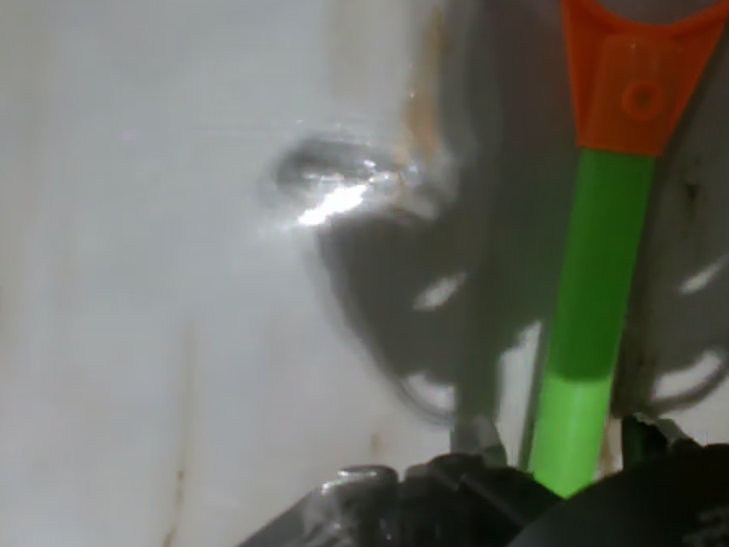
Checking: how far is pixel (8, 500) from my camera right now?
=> 9.4 in.
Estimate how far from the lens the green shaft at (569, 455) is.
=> 7.6 in.
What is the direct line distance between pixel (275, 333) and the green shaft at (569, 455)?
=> 3.5 in.
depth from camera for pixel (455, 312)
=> 8.3 in.
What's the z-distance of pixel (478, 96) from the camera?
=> 7.4 in.
